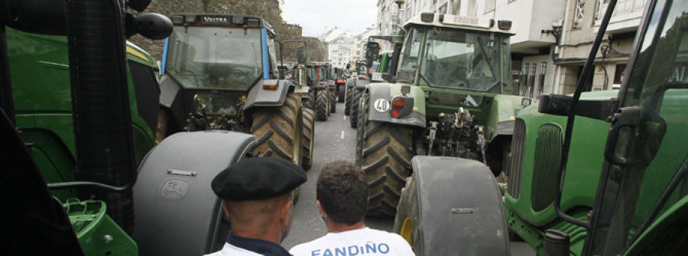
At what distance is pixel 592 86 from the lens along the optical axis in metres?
12.4

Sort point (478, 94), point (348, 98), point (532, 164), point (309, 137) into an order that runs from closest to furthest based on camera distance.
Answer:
point (532, 164), point (478, 94), point (309, 137), point (348, 98)

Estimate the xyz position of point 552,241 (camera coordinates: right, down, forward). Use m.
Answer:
(0.89, 0.48, 1.88)

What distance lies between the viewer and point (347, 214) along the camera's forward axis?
6.03 feet

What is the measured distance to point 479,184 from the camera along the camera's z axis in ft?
8.71

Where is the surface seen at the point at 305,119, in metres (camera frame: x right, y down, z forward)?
(-0.64, -0.14, 7.31)

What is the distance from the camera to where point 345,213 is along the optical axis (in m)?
1.84

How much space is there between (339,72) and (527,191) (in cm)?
2503

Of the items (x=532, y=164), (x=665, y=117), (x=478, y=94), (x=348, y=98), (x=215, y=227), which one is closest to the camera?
(x=665, y=117)

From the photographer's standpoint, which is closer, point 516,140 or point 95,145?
point 95,145

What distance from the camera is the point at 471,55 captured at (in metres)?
5.39

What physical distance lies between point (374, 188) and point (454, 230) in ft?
7.02

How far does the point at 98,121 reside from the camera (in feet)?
5.52

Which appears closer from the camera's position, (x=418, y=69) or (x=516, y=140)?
(x=516, y=140)

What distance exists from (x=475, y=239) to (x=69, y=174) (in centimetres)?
220

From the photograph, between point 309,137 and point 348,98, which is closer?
point 309,137

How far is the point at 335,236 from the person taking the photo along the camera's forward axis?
5.87ft

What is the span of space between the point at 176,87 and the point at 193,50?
1.80 ft

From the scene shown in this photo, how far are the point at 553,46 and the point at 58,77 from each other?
1484 cm

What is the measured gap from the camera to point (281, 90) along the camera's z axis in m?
5.46

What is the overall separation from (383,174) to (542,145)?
6.46 feet

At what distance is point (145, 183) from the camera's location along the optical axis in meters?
2.29

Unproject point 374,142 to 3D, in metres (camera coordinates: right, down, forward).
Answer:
(0.32, 0.15, 4.62)
